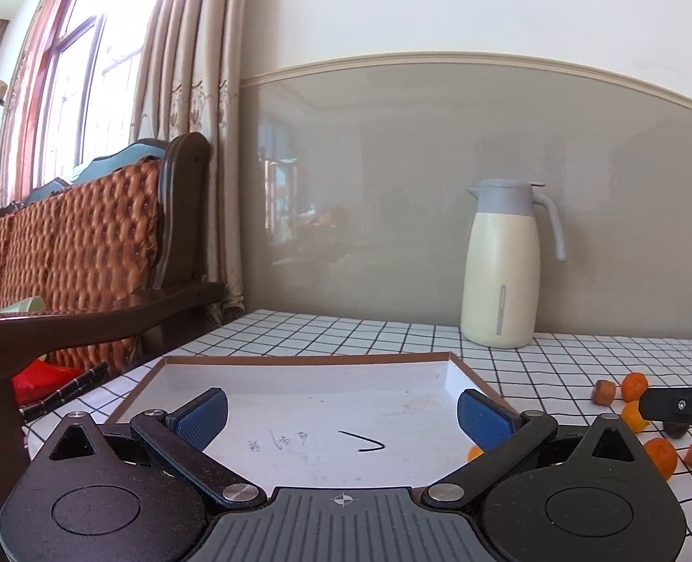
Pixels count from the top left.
[request] Distance from the point at (121, 131) to the point at (296, 419)? [inches] Reply in plain English.
[reply] roughly 51.7 in
[request] Tell me which of the point at (296, 419) and the point at (441, 177) is more distant from the lens. Reply in plain English.
[reply] I'd go with the point at (441, 177).
[request] Quick one: depth of the point at (282, 11)? [inches] Reply in plain English.
[reply] 27.6 in.
[request] The point at (324, 146) — depth? [inches] Reply in plain English.
[reply] Its depth is about 27.8 in.
[request] the point at (236, 25) or the point at (121, 131) nearer to camera
Reply in plain English.
[reply] Should be the point at (236, 25).
